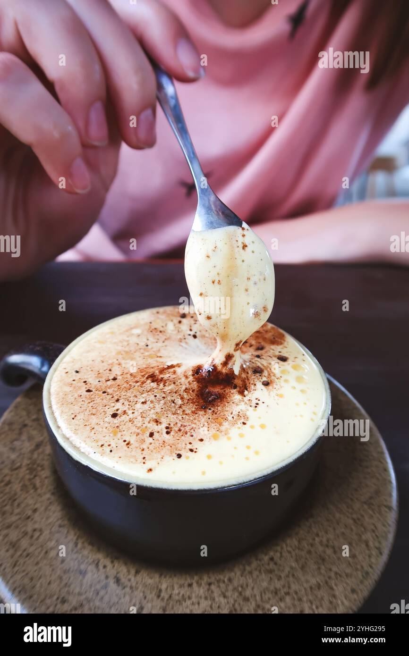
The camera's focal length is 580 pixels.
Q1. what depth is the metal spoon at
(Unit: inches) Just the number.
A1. 7.4

